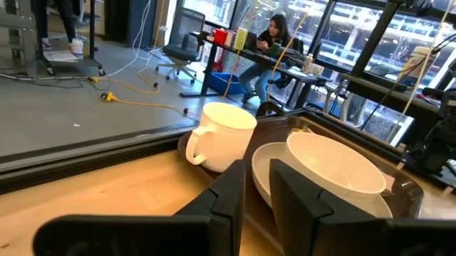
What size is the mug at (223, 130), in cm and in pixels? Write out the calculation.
Physical size ≈ 11.2 cm
Opposite edges: (207, 168), (234, 106)
Size in pixels = sqrt((234 - 207)^2 + (168 - 106)^2) = 68 px
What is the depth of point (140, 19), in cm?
396.2
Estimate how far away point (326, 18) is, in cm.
316.8
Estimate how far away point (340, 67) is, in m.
3.16
